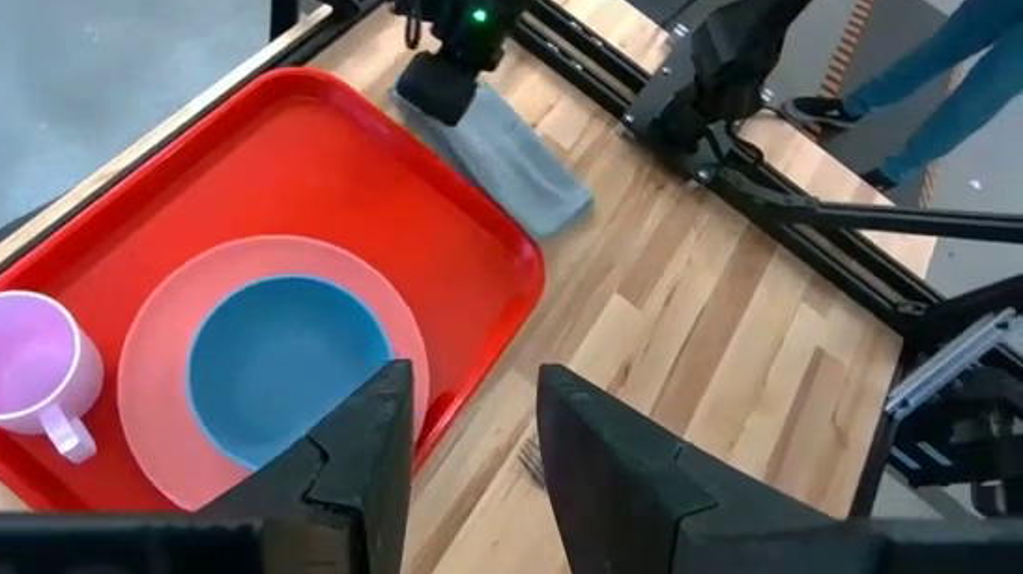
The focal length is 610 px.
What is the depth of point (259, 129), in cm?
60.3
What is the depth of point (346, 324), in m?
0.490
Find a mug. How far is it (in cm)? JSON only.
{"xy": [0, 363], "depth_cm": 44.3}
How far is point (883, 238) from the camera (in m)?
0.756
